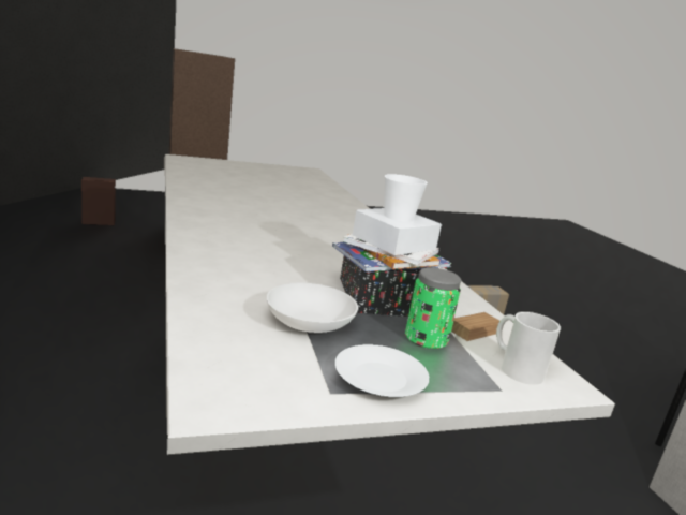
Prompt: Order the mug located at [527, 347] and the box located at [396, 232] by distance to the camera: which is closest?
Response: mug

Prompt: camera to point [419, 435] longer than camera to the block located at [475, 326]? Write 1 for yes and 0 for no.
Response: 1

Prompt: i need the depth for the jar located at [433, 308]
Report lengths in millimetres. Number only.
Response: 936

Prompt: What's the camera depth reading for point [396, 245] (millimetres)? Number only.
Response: 1036

